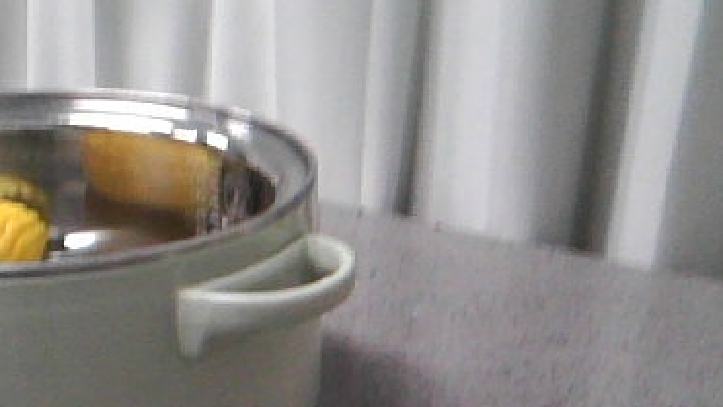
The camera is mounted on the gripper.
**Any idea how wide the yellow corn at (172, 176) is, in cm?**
roughly 3.7 centimetres

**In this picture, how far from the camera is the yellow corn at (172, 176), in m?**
roughly 0.496 metres

